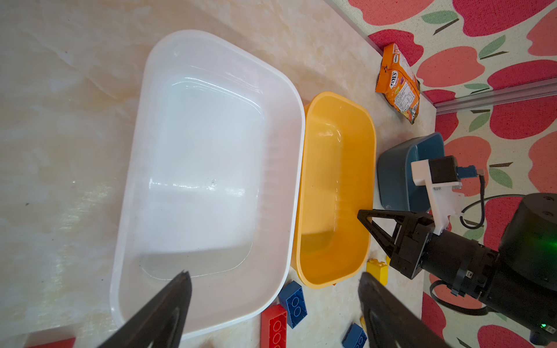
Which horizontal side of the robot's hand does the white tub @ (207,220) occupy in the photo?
Left.
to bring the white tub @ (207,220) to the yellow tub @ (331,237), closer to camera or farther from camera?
Farther.
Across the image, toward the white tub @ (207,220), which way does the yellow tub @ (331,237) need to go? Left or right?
Left.
